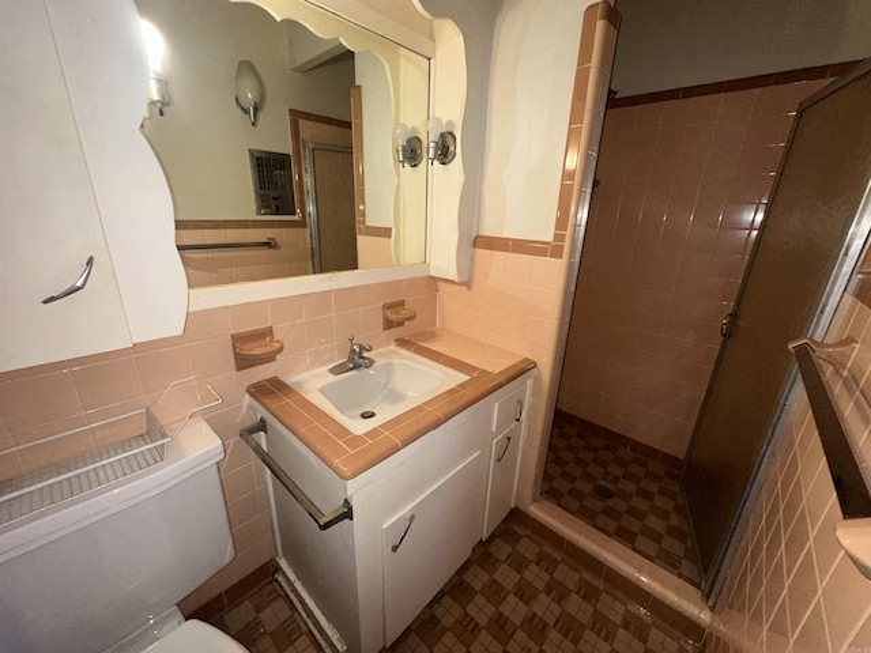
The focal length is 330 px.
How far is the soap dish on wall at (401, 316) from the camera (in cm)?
136.8
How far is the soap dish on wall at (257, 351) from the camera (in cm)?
99.0
